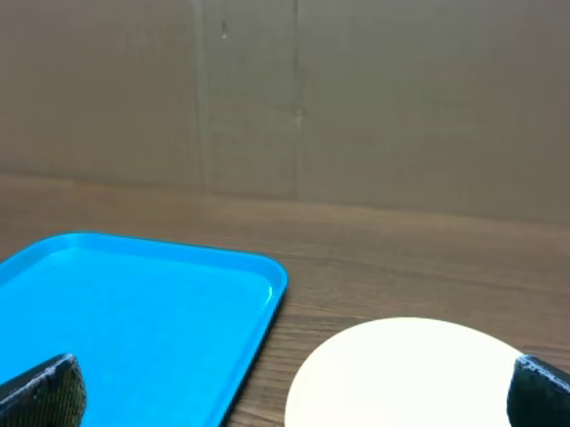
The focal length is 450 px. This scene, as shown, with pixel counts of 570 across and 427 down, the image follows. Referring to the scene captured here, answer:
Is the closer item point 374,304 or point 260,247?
point 374,304

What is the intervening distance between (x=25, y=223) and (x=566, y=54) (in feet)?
2.306

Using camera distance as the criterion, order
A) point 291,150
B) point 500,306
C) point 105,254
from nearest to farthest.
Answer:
point 500,306 → point 105,254 → point 291,150

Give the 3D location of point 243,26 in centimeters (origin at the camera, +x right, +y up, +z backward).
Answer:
(-5.4, 24.4, -58.2)

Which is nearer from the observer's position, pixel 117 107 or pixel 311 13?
pixel 311 13

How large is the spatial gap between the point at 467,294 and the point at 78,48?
2.045 ft

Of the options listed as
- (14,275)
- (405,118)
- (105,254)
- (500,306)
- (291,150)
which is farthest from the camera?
(291,150)

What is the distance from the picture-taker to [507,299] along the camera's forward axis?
0.422 meters

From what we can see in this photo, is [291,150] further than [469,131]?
Yes

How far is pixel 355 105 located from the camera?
0.581 m

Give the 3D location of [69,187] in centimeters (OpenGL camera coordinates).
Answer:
(-34.8, 4.2, -72.4)

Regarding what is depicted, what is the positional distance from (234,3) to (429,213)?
0.379m

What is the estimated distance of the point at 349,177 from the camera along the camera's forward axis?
2.044 feet

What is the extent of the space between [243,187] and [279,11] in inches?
9.82

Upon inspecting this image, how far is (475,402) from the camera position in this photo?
0.308 m

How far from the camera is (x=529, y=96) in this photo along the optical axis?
1.713 feet

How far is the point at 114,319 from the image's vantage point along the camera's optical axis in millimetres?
406

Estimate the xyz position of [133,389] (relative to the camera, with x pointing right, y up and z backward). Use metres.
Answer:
(-0.112, -0.130, -0.330)

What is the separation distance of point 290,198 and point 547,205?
0.344 m

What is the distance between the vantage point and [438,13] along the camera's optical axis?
0.514m

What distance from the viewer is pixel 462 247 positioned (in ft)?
1.696

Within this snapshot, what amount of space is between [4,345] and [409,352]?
335mm

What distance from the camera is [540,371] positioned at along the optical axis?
8.3cm
